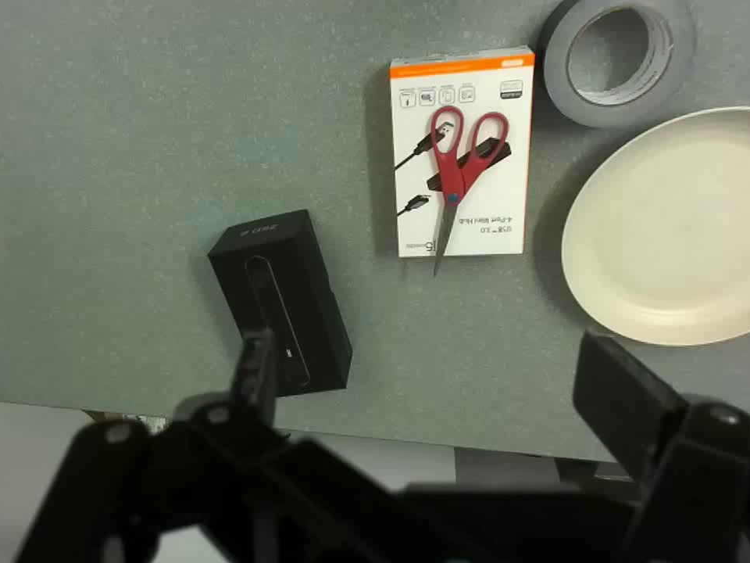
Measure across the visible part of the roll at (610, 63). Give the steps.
Real size ≈ 12.1 cm
Endpoints: (541, 63), (691, 63)
Apparent size = 691 - 541 = 150 px
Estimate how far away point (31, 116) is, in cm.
67.7
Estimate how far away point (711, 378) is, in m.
0.678
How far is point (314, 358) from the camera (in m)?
0.676
